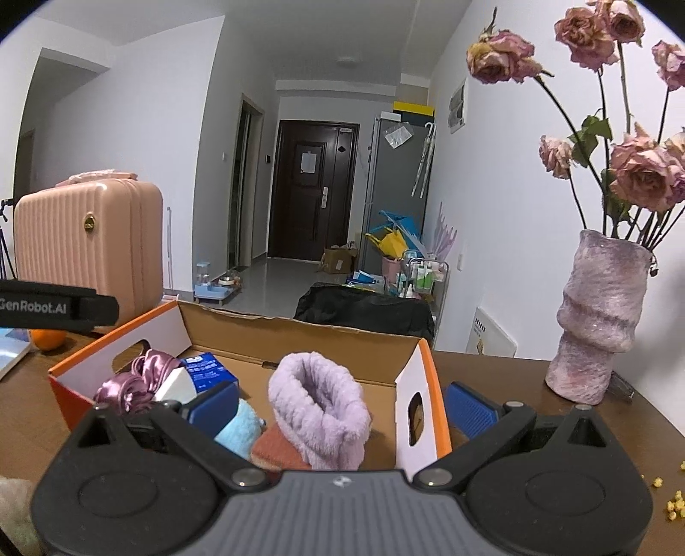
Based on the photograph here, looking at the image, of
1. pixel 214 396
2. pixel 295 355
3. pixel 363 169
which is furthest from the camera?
pixel 363 169

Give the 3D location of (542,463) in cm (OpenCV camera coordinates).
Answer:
(4.3, 3.3, 5.3)

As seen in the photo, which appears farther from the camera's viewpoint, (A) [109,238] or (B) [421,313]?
(B) [421,313]

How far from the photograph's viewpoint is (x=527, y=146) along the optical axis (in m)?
0.934

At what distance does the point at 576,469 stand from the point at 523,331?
1.066 meters

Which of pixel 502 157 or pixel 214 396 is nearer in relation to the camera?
pixel 214 396

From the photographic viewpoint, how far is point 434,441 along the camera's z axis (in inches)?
8.26

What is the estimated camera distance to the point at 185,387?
0.889 feet

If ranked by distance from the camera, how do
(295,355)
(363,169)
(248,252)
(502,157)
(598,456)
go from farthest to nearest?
(363,169) → (248,252) → (502,157) → (295,355) → (598,456)

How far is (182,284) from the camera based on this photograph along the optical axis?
2666 millimetres

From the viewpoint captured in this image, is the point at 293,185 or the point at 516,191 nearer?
the point at 516,191

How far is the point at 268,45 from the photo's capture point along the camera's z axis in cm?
256.7

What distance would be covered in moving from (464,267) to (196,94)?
2566mm

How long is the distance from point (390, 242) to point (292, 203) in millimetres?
2562

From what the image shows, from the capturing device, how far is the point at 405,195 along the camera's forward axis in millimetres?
2756

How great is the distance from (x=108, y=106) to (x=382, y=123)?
279.2 cm

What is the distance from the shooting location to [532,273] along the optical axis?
92.5 centimetres

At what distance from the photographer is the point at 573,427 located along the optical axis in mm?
67

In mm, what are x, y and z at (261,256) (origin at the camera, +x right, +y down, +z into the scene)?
(-1237, -793, 4697)

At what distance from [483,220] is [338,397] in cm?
144.5

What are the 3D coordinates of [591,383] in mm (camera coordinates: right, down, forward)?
(356, 107, 345)

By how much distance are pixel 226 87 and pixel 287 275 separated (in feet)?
7.840

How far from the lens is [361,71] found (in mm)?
3214
